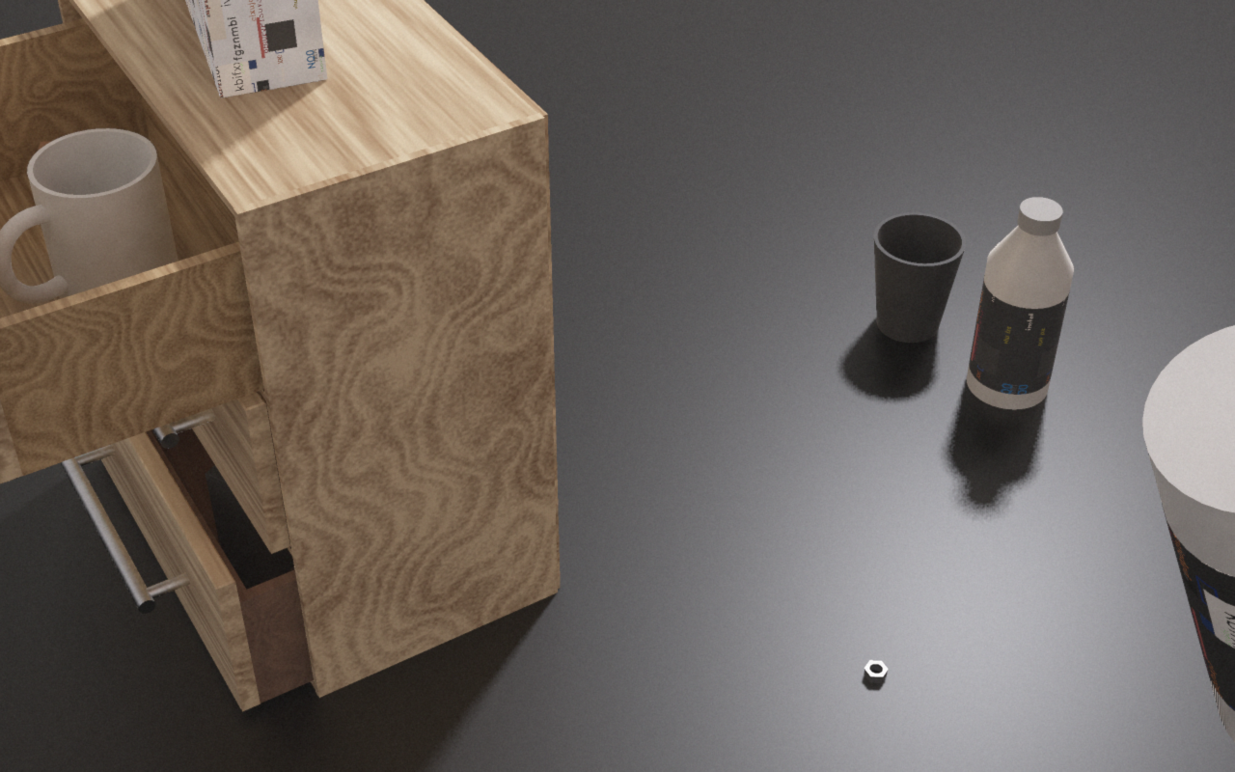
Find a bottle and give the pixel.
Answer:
(1021,310)

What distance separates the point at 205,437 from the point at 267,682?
15.8 centimetres

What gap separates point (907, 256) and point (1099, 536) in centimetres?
29.1

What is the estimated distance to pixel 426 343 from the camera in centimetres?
97.5

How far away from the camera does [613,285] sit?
1.43 meters

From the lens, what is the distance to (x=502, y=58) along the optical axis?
1.71 meters

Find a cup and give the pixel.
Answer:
[912, 285]

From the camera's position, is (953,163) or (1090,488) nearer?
(1090,488)

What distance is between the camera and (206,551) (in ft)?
3.38

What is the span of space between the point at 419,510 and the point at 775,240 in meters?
0.54

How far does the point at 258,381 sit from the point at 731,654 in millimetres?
374

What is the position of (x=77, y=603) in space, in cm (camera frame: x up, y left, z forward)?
(-14.6, 36.2, 116.0)

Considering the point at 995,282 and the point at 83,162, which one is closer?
the point at 83,162

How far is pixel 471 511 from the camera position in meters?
1.08

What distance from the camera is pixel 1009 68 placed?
1701 mm

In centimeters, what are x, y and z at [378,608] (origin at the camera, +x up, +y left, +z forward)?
(-13.9, 14.9, 108.2)

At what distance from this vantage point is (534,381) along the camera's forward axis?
1040 mm

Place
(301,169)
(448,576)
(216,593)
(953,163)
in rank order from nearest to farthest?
(301,169)
(216,593)
(448,576)
(953,163)

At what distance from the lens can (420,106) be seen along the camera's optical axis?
93.7 centimetres
